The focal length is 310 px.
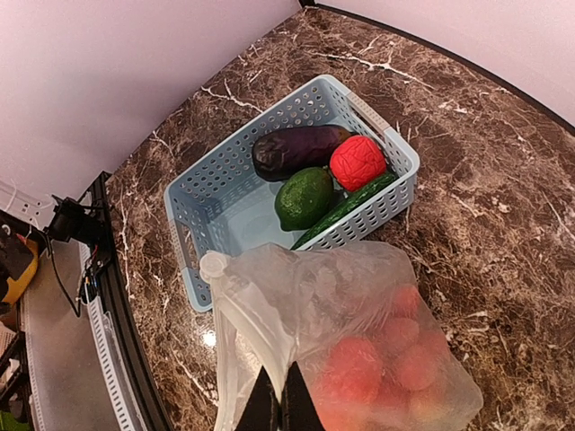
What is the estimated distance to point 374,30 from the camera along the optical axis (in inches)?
20.30

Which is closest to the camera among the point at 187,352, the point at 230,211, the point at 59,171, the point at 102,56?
the point at 187,352

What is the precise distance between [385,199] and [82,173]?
77.6 centimetres

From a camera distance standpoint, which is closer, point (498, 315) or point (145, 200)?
point (498, 315)

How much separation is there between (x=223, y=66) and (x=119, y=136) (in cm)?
32.1

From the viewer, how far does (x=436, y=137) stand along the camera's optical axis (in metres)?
0.374

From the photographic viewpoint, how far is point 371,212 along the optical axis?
31.5 centimetres

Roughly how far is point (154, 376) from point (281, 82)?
568 millimetres

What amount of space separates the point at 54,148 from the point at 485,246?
35.25 inches

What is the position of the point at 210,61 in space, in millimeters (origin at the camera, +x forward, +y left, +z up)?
(687, 170, 384)

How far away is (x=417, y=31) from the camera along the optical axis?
468 mm

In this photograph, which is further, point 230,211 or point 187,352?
point 230,211

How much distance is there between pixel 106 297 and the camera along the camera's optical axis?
53.0cm

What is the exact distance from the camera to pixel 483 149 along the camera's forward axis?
1.101 ft

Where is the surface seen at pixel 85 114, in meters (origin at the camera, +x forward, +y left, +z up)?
(0.619, 0.470, 0.247)

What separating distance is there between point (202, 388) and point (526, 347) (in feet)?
1.321

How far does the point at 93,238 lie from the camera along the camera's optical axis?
58.8cm

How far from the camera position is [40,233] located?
2.338 feet

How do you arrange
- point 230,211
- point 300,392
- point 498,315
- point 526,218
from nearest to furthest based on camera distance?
point 300,392 < point 498,315 < point 526,218 < point 230,211

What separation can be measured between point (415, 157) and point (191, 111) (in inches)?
20.90

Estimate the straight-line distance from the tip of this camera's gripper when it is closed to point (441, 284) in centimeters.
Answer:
27.6

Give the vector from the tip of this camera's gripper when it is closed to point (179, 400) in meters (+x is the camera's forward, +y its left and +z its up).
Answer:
(0.283, 0.145, -0.216)

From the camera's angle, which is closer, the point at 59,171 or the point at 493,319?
the point at 493,319

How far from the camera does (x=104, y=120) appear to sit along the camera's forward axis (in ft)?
2.157

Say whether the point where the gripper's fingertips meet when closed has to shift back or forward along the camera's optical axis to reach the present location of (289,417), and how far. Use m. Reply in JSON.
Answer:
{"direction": "back", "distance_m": 0.032}

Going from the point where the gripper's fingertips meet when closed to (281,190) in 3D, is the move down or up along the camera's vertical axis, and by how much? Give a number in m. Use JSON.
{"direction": "up", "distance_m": 0.083}

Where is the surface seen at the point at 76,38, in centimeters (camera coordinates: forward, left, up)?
(48.9, 43.7, 38.5)
